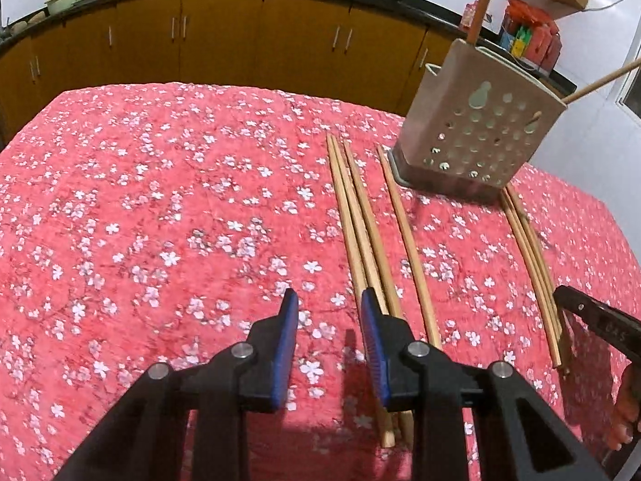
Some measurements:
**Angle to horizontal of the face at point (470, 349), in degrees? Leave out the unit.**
0

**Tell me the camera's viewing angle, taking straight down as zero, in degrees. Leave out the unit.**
39

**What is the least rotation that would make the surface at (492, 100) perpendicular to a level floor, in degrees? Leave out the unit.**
6

